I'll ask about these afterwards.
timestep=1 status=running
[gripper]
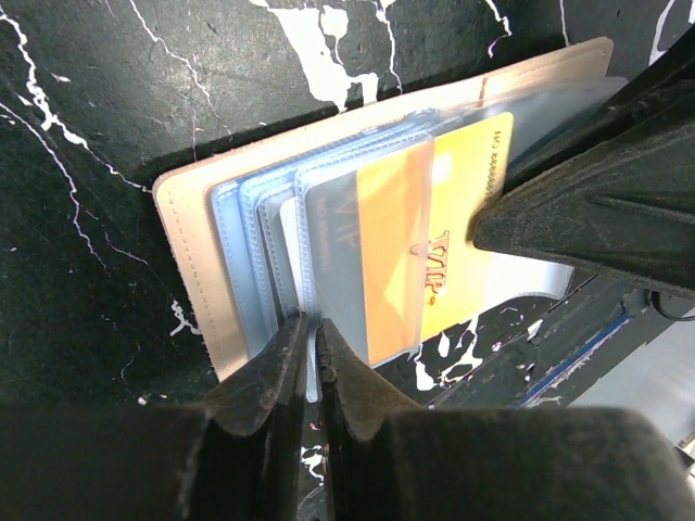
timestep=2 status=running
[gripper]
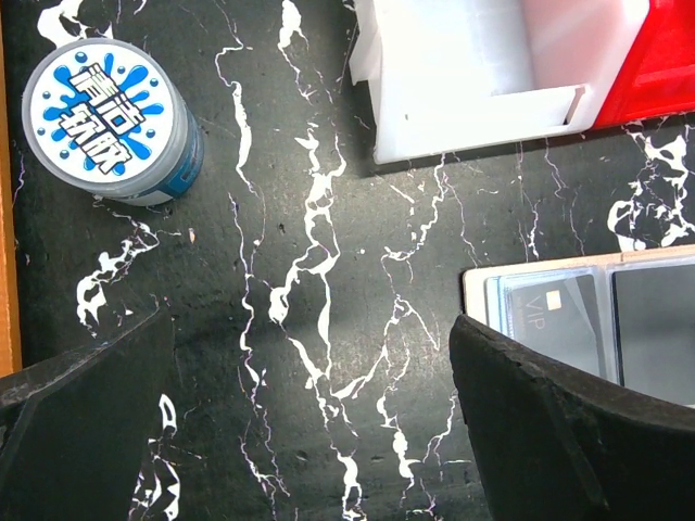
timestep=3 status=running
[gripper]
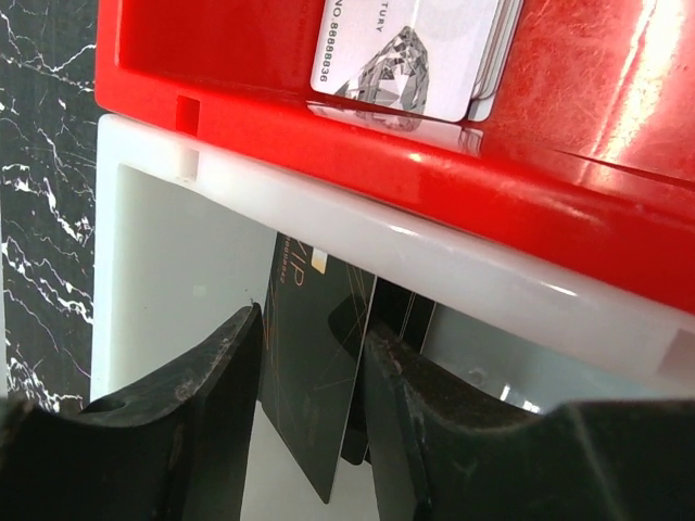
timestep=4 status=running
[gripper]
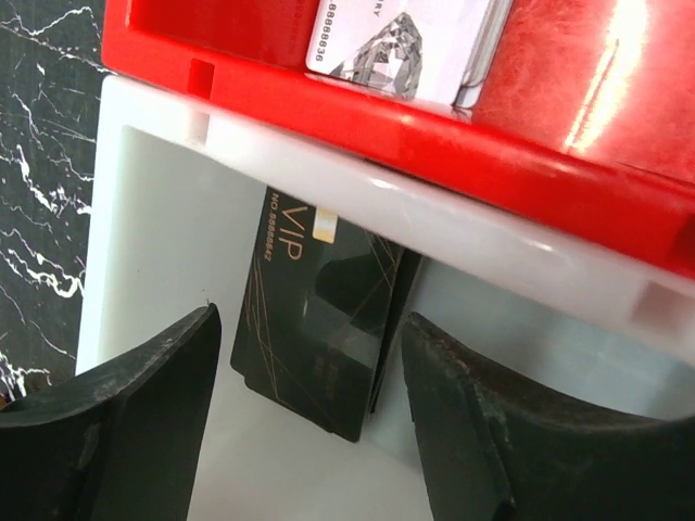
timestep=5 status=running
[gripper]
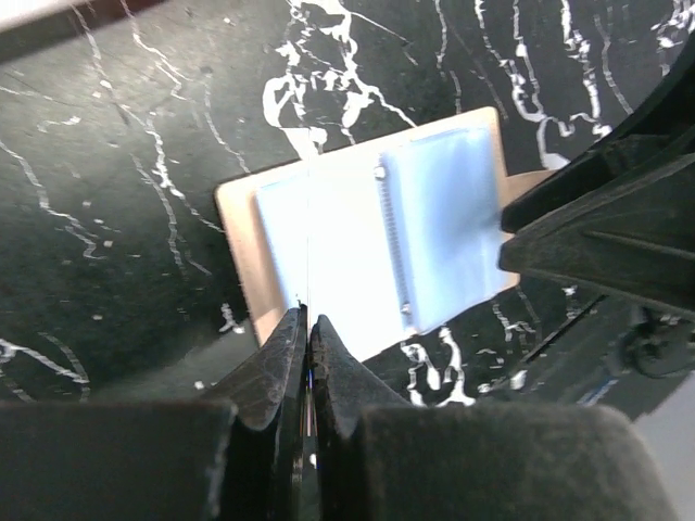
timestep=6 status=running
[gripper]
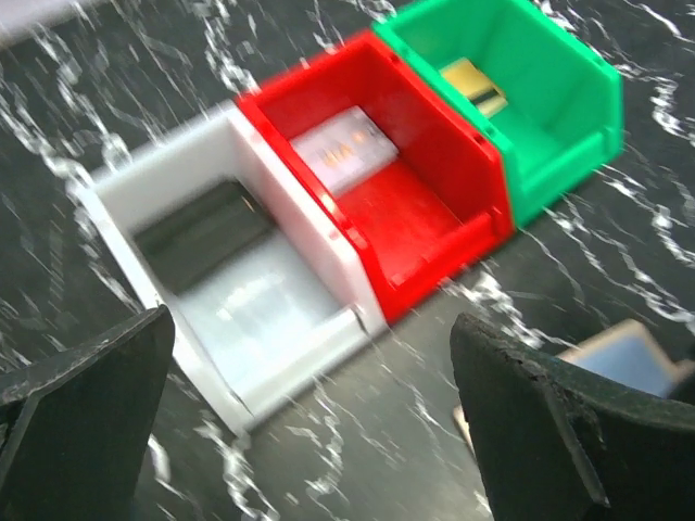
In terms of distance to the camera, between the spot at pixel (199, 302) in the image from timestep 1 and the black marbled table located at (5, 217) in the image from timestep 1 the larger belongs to the spot at pixel (199, 302) in the image from timestep 1.
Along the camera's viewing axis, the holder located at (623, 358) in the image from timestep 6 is 35 centimetres out.
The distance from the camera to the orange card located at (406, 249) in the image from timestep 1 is 16 centimetres.
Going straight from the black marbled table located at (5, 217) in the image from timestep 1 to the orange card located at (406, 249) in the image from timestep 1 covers 11 centimetres.
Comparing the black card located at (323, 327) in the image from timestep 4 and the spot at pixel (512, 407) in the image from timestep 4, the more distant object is the black card located at (323, 327) in the image from timestep 4.
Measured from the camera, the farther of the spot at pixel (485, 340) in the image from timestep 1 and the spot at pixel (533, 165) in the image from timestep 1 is the spot at pixel (485, 340) in the image from timestep 1.
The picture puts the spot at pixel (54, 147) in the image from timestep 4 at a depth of 26 centimetres.
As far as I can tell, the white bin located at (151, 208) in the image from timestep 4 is 12 centimetres from the camera.
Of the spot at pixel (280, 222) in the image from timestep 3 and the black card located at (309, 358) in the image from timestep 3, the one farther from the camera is the black card located at (309, 358) in the image from timestep 3.
